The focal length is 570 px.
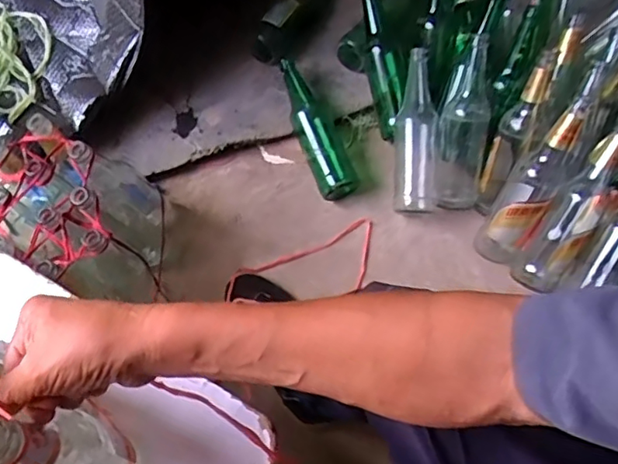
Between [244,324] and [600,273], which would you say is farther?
[600,273]

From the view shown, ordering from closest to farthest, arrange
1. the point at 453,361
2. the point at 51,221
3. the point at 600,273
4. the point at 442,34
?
the point at 453,361 → the point at 51,221 → the point at 600,273 → the point at 442,34

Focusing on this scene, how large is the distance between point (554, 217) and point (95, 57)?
771mm

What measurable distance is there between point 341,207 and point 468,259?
0.722 feet

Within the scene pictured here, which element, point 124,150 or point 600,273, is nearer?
point 600,273

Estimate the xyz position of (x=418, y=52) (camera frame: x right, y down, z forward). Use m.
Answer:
(0.166, -0.281, 0.931)

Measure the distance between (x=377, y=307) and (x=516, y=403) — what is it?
0.314ft

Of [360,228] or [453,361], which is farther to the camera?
[360,228]

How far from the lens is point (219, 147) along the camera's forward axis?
96.9 cm

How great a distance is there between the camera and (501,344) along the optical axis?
0.336m

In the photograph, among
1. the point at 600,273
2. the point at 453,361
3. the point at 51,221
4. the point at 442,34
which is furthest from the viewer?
the point at 442,34

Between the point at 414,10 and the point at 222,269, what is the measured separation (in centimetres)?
55.6

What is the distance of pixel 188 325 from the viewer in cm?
34.1

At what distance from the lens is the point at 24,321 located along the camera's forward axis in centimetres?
35.9

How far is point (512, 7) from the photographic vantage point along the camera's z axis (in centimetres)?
101.0

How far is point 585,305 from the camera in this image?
0.316 metres

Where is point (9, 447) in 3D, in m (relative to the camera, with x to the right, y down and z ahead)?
(-0.178, 0.128, 0.314)

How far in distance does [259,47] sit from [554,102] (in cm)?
50.3

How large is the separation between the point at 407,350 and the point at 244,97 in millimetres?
782

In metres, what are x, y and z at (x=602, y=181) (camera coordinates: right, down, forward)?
(0.403, -0.069, 0.843)

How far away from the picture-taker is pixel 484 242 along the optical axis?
89.9 centimetres

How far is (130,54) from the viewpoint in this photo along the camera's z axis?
0.896 m

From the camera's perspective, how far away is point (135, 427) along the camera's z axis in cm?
54.4
